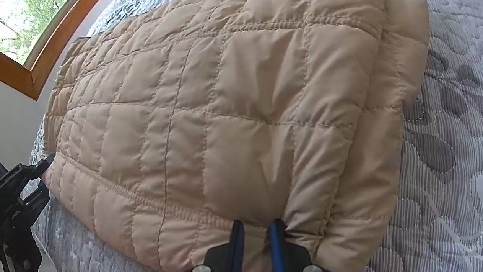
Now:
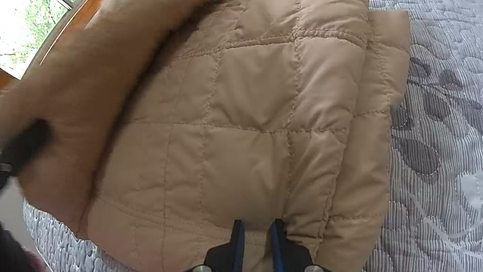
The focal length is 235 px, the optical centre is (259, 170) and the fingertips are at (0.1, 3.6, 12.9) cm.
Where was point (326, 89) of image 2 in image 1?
[334, 80]
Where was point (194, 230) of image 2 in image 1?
[194, 218]
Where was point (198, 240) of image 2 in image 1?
[197, 228]
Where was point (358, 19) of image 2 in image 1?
[372, 7]
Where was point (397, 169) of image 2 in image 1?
[412, 165]
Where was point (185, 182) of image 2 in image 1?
[186, 170]
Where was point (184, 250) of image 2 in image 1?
[182, 237]
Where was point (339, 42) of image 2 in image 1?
[351, 30]
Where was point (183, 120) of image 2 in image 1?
[185, 105]
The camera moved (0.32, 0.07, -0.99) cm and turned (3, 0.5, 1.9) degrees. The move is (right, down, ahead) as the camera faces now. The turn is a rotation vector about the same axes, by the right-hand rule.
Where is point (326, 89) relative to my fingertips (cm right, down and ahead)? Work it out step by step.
In image 1: (334, 80)
Lens distortion: too large to triangulate
Depth ≈ 11.0 cm
Right of the camera ≈ 3.4 cm
Down from the camera ≈ -4.1 cm
Offset = (right, down, depth) - fingertips = (3.4, -4.1, 11.0) - (0.1, 3.6, 12.9) = (3.3, -7.7, -1.9) cm
Between the fingers? no
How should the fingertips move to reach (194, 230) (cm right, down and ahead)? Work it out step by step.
In image 1: (194, 218)
Lens distortion: small
Corrected for the turn = (194, 218) rotated by (-3, -0.5, -1.9) degrees = (193, 233)
Parallax in y = 233 - 230 = 3 px, too small to triangulate
Depth ≈ 13.4 cm
Right of the camera ≈ -3.9 cm
Down from the camera ≈ 3.6 cm
Offset = (right, down, depth) - fingertips = (-3.9, 3.6, 13.4) - (0.1, 3.6, 12.9) = (-4.0, 0.0, 0.5) cm
Between the fingers? maybe
